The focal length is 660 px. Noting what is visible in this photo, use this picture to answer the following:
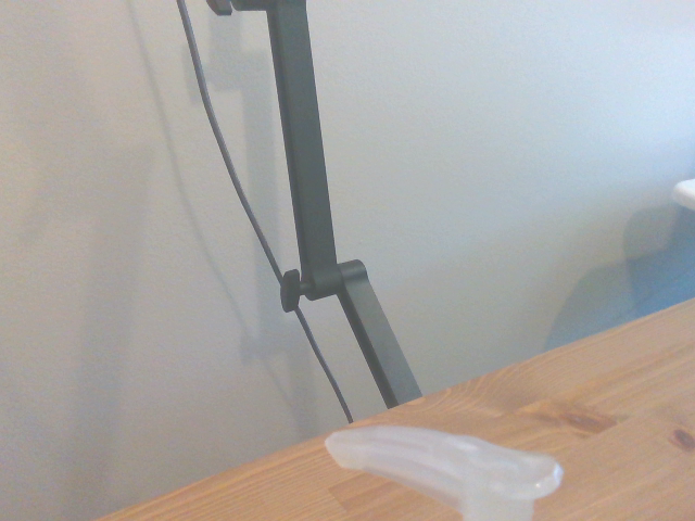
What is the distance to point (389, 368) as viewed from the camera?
516mm

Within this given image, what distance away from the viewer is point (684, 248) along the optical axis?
105.9cm

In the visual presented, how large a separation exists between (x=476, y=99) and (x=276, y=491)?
536 millimetres

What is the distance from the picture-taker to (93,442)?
67.4cm

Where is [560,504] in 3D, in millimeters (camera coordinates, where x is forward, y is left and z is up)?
(347, -113, -124)

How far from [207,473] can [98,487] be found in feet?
0.394

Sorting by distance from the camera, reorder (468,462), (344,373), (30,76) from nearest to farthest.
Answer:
(468,462) → (30,76) → (344,373)

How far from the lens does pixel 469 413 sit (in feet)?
1.384

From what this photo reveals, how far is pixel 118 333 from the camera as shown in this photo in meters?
0.642

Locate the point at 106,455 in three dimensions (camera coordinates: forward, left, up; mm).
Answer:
(688, 246, -195)

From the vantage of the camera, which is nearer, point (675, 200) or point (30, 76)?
point (30, 76)

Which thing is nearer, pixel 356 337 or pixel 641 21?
pixel 356 337

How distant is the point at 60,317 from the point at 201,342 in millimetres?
142

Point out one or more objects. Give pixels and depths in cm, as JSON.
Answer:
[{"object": "pump nozzle", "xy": [445, 467], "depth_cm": 35.9}]

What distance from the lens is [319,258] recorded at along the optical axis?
54.0cm

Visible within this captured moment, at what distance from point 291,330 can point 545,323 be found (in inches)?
16.36

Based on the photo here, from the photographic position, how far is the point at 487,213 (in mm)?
821

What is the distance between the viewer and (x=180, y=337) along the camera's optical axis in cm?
67.7
